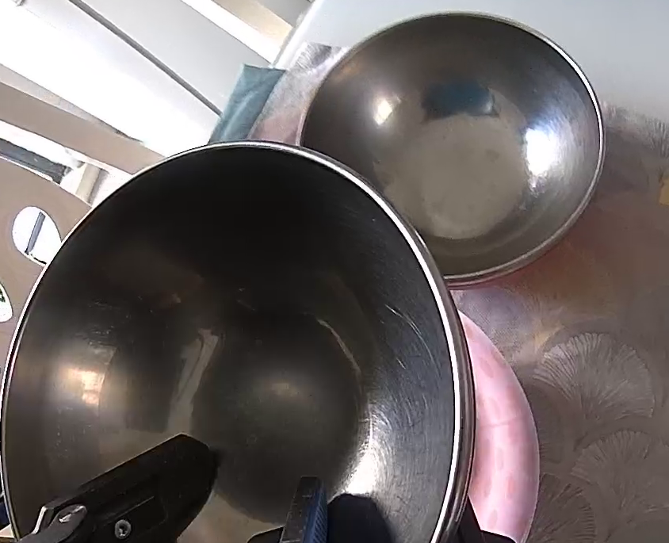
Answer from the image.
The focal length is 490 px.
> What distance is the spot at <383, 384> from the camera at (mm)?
127 millimetres
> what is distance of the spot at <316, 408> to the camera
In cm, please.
13.9 centimetres
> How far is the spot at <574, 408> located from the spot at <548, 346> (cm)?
2.7 centimetres
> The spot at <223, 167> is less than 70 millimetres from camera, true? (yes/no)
no
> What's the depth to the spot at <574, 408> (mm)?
170 millimetres
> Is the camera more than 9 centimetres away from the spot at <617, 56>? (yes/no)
yes
